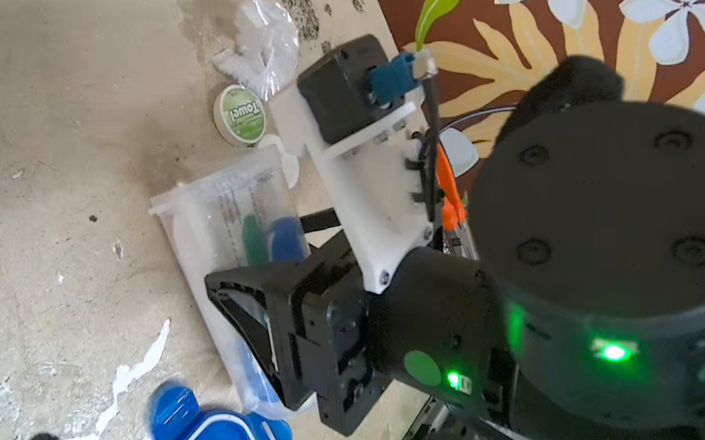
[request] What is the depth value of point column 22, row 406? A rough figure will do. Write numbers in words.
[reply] two hundred sixteen millimetres
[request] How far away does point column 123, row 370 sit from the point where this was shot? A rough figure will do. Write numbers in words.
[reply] two hundred sixty-one millimetres
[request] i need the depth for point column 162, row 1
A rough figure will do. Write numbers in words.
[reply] three hundred thirty-one millimetres
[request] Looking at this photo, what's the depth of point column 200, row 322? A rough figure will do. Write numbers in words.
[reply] three hundred eight millimetres
